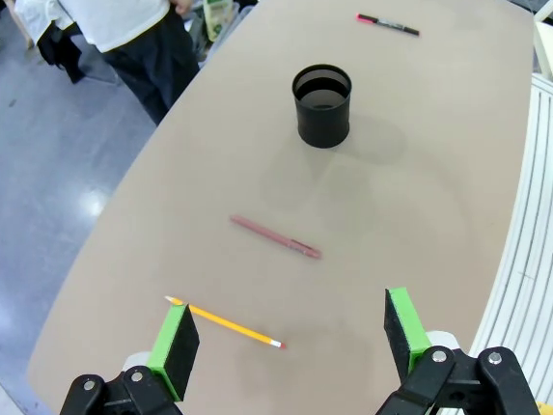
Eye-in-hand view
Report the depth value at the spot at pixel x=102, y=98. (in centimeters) 198.1
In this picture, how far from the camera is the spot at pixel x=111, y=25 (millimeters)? 843
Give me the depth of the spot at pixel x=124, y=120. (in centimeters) 187.3
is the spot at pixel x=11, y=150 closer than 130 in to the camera yes
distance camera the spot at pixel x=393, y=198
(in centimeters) 49.0
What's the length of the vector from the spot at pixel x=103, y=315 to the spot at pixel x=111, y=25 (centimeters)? 80.7
